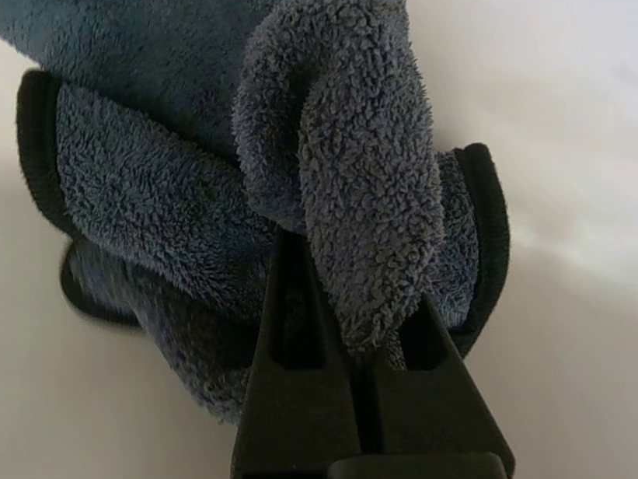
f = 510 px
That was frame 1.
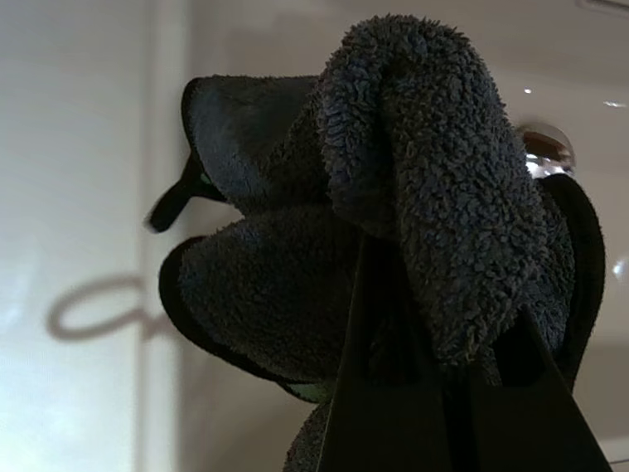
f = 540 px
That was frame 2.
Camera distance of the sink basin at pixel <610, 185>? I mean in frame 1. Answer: 180 millimeters
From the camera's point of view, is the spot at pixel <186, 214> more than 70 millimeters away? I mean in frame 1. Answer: yes
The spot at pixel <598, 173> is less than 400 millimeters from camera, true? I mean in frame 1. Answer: yes
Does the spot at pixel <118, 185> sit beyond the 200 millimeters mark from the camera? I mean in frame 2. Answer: yes
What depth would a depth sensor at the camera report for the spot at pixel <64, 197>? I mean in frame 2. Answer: 328 millimeters
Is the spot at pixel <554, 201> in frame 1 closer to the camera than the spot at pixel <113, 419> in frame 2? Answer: yes
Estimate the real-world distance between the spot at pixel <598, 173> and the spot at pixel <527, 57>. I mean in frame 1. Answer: 48 millimeters
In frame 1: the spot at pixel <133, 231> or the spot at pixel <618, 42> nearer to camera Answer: the spot at pixel <133, 231>
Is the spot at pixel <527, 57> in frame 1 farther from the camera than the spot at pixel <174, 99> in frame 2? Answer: no
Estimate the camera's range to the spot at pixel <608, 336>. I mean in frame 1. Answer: 179 millimeters
